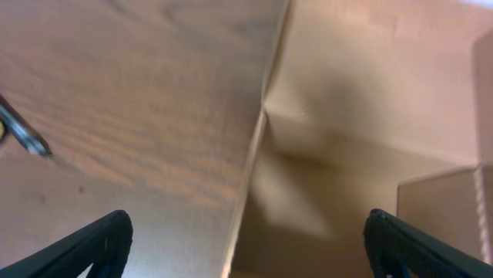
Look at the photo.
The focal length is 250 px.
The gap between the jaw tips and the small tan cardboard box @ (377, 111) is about 7 inches.
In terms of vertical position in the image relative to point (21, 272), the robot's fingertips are further up.
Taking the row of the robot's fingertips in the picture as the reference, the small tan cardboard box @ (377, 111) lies above it.
